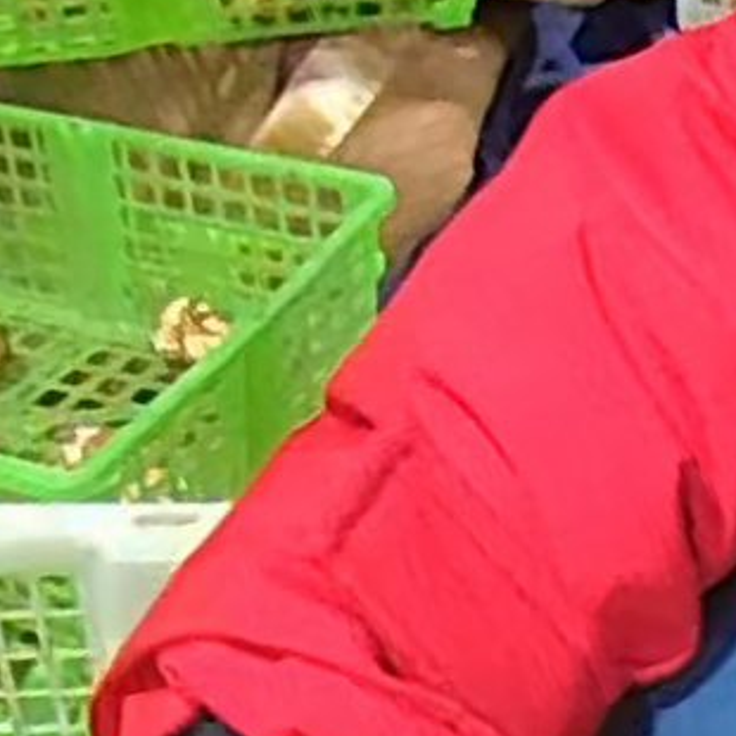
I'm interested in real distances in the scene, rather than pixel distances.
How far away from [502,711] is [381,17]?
1.774 feet

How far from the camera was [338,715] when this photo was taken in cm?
26.6

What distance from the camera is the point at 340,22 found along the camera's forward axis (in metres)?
0.783

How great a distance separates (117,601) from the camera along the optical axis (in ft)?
1.699

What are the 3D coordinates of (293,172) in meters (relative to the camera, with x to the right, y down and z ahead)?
(-0.031, -0.082, 0.689)

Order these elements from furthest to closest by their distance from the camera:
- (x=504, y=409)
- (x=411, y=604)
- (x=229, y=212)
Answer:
1. (x=229, y=212)
2. (x=504, y=409)
3. (x=411, y=604)

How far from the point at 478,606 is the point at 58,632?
288 millimetres

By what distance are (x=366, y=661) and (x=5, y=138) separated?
547mm

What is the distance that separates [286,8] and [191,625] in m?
0.528

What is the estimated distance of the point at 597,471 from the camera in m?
0.310

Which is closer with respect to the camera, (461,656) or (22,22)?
(461,656)

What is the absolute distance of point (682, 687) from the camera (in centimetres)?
33.0

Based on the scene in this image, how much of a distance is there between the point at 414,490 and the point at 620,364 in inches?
2.24

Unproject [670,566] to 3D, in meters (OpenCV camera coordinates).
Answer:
(0.057, 0.037, 0.309)

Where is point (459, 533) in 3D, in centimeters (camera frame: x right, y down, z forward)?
(1.6, 2.9, 29.4)

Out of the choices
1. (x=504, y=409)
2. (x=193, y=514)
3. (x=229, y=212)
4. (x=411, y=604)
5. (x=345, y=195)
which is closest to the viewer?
(x=411, y=604)

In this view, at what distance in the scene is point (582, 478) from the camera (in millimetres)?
309

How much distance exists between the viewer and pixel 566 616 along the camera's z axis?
0.991 feet

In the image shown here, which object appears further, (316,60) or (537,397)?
(316,60)

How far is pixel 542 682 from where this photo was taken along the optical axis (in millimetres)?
299

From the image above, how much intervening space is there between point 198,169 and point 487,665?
18.22 inches

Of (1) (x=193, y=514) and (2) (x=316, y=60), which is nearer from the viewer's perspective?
(1) (x=193, y=514)

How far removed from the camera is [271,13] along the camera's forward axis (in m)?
0.769
